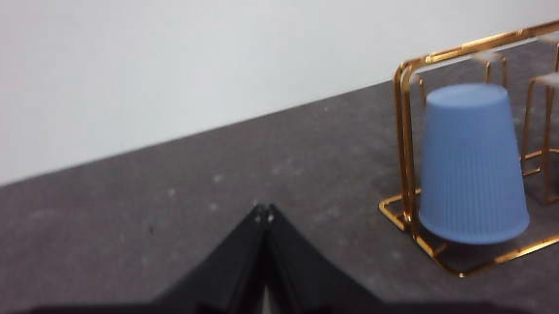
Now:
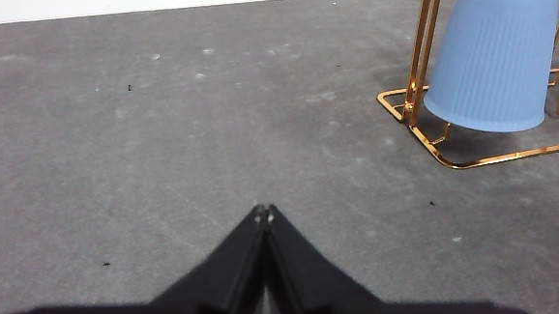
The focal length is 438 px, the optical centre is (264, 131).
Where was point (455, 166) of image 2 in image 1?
[460, 274]
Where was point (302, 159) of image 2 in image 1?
hidden
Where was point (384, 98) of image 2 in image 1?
[385, 207]
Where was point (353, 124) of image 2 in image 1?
[361, 240]
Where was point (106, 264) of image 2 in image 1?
out of view
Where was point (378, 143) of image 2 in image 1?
[386, 258]
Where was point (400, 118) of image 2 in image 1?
[403, 228]
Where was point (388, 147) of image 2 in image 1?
[396, 261]
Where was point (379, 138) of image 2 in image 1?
[386, 252]
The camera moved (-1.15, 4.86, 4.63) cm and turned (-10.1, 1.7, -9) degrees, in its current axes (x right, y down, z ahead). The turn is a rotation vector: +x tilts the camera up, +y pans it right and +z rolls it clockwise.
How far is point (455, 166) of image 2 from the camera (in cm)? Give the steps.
In image 1: (460, 274)
Lens distortion: small
Without the rotation = (460, 274) rotated by (10.1, -1.7, 9) degrees = (419, 217)
Disparity in y = 217 - 166 = 51 px
Pixels from centre = 217 - 131 = 86 px
Depth = (focal length * move down - pixels from centre * move ahead) / disparity = (438 * 4.86 - 86 * 4.63) / 51 = (2128.68 - 398.18) / 51 = 1730.5 / 51 = 33.9 cm
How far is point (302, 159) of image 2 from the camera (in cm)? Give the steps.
In image 1: hidden, so can't triangulate
Depth by eye: about 35.8 cm
